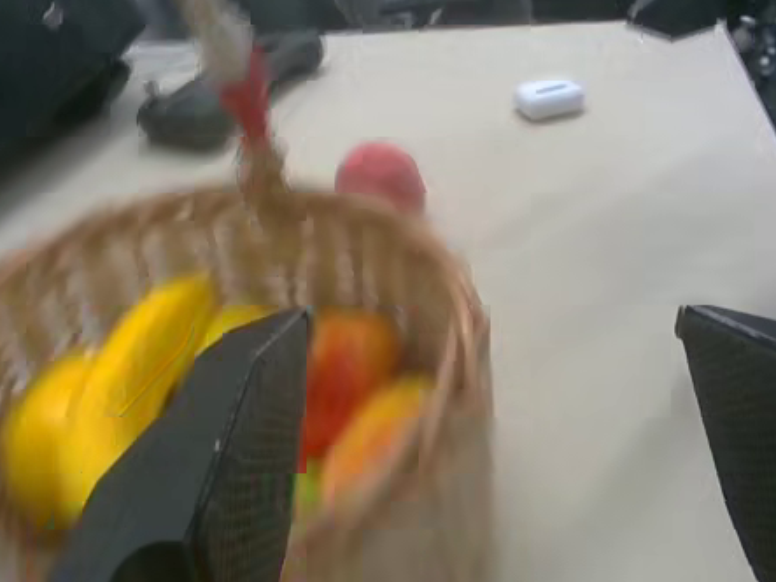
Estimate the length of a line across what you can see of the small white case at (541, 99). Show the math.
Actual size ≈ 5.6 cm
Edges: (515, 102), (583, 96)
Size in pixels = √((583 − 515)² + (102 − 96)²) = 68 px
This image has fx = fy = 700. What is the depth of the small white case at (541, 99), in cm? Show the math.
Distance = focal length × actual size / size in pixels = 700 × 5.6 / 68 = 57.6 cm
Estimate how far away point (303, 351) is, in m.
0.099
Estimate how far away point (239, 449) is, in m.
0.069
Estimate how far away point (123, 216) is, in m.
0.293
